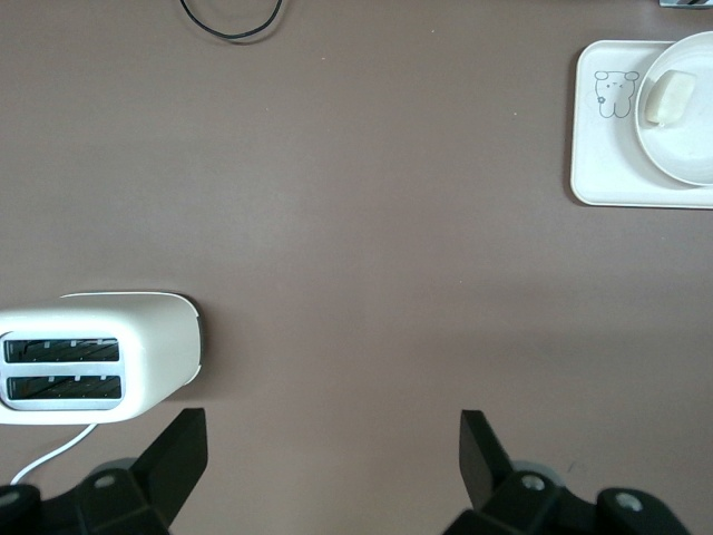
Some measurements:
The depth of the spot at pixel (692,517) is 0.62 meters.
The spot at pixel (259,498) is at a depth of 0.64 meters.
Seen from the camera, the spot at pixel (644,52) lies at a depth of 0.58 meters.
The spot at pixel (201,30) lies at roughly 0.60 meters from the camera.
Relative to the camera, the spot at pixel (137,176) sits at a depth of 0.61 meters.
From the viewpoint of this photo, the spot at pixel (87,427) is 0.63 meters away.
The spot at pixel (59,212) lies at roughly 0.62 meters from the camera.
